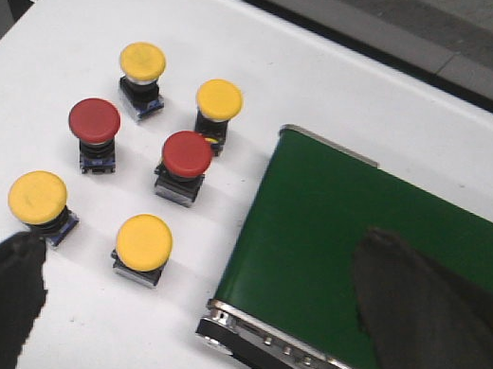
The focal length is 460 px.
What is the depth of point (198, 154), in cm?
35.0
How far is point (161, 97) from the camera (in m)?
0.43
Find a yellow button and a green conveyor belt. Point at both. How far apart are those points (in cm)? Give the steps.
Yellow button: pixel (143, 243), depth ≈ 31.4 cm
Green conveyor belt: pixel (345, 243), depth ≈ 34.2 cm
Offset in the image plane ≈ 14.5 cm
Depth offset = 34.2 - 31.4 = 2.8 cm
Straight-line distance = √(offset in the image plane² + depth offset²) = √(14.5² + 2.8²) = 14.8 cm
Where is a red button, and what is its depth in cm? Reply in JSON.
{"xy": [186, 153], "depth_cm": 34.9}
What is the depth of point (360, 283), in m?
0.12
